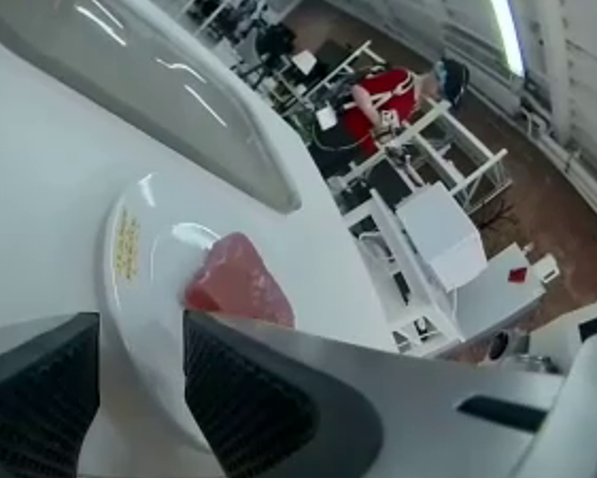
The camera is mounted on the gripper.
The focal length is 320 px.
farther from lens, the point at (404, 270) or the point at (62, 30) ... the point at (404, 270)
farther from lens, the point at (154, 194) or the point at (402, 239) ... the point at (402, 239)
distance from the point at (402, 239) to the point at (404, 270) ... 18.2cm
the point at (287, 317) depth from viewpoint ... 18.9cm
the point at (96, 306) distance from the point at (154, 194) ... 7.2cm
